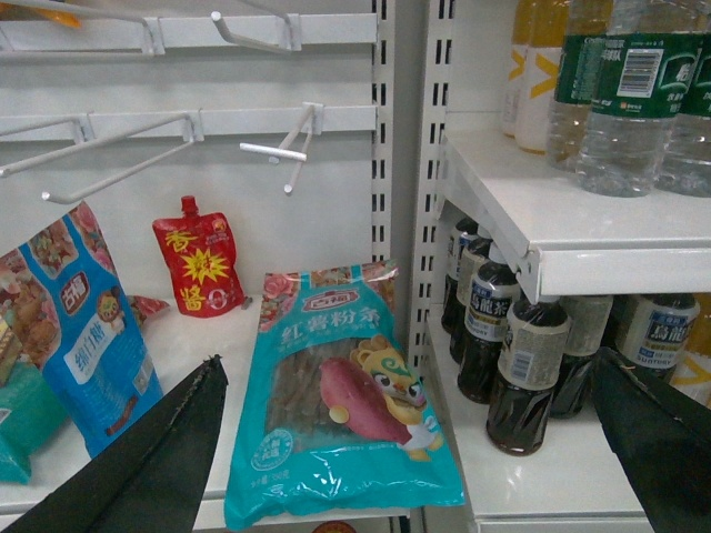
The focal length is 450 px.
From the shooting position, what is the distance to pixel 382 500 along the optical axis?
1.217 feet

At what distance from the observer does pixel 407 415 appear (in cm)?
43.1

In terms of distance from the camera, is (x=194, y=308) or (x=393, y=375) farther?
(x=194, y=308)

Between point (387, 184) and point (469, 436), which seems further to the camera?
point (387, 184)

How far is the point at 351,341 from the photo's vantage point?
0.509 m

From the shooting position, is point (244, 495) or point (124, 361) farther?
point (124, 361)

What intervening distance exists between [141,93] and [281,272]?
0.977 feet

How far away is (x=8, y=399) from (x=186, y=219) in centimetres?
27.2

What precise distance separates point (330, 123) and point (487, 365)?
356 millimetres

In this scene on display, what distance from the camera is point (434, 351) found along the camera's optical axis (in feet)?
2.189

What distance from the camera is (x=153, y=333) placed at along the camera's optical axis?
2.013 ft

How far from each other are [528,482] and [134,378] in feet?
1.372

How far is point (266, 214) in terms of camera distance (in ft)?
2.091

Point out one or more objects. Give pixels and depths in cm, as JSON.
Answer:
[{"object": "teal snack bag", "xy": [339, 410], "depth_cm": 42.5}]

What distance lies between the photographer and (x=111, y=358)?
1.367 feet

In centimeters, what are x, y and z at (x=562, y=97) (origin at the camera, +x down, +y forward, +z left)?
(-16.4, 40.5, -18.0)

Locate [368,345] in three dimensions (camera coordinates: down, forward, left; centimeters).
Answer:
(7.9, 50.6, -0.3)

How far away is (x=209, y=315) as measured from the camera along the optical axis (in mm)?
646
